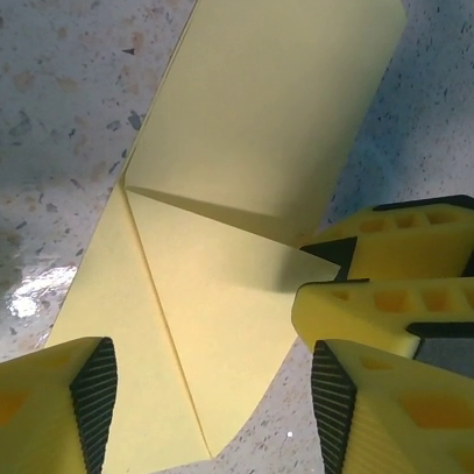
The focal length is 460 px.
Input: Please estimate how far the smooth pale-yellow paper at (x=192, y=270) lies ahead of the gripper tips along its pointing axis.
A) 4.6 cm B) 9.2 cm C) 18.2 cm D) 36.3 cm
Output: A
